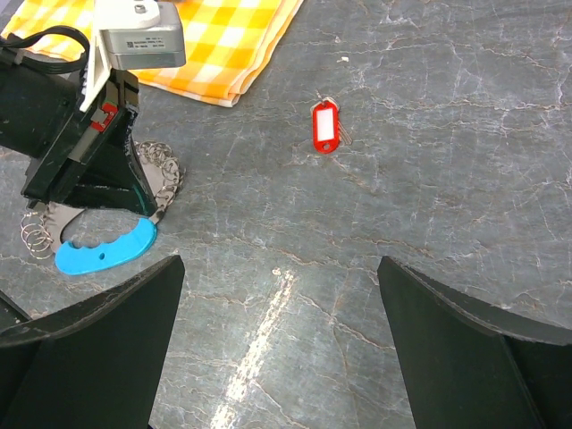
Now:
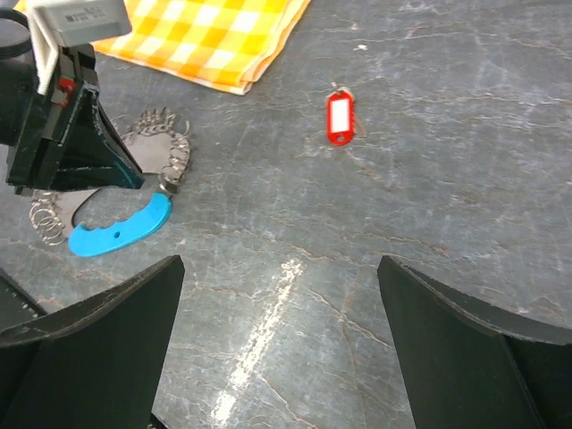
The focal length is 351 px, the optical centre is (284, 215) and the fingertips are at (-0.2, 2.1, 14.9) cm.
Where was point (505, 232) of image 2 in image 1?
[486, 232]
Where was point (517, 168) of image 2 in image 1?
[495, 170]
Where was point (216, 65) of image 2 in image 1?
[205, 79]
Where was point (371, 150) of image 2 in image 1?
[356, 157]
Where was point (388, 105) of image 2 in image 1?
[371, 114]
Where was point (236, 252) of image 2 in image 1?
[227, 260]
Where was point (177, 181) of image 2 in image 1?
[168, 192]
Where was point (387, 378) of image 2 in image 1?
[378, 378]
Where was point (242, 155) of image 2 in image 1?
[232, 166]
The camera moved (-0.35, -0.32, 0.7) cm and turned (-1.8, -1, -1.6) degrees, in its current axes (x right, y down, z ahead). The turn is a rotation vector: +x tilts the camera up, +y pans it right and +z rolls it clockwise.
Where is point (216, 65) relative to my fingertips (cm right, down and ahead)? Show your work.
Match in image 1: (205, 79)
Lens distortion: small
With the camera's turn undone = (205, 79) rotated by (1.8, 1, 1.6) degrees = (214, 65)
Disparity in x = 214 - 216 = -2 px, too small to triangulate
Depth ≈ 34.2 cm
Right of the camera = (x - centre x) × depth / focal length = (216 - 284) × 34.2 / 351 = -6.6 cm
Down from the camera = (y - centre y) × depth / focal length = (65 - 215) × 34.2 / 351 = -14.6 cm
From the fingertips = (right, down, depth) - fingertips = (-6.6, -14.6, 34.2) - (-0.2, 2.1, 14.9) = (-6.4, -16.7, 19.3) cm
Is that point where the fingertips would close? no
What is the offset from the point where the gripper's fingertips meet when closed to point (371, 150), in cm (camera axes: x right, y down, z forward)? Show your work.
Match in image 1: (356, 157)
Lens distortion: small
With the camera's turn undone = (356, 157) rotated by (1.8, 1, 1.6) degrees = (365, 148)
Disparity in x = 365 - 371 = -6 px, too small to triangulate
Depth ≈ 27.5 cm
Right of the camera = (x - centre x) × depth / focal length = (371 - 284) × 27.5 / 351 = 6.8 cm
Down from the camera = (y - centre y) × depth / focal length = (150 - 215) × 27.5 / 351 = -5.1 cm
From the fingertips = (right, down, depth) - fingertips = (6.8, -5.1, 27.5) - (-0.2, 2.1, 14.9) = (7.0, -7.2, 12.6) cm
Is that point where the fingertips would close? no
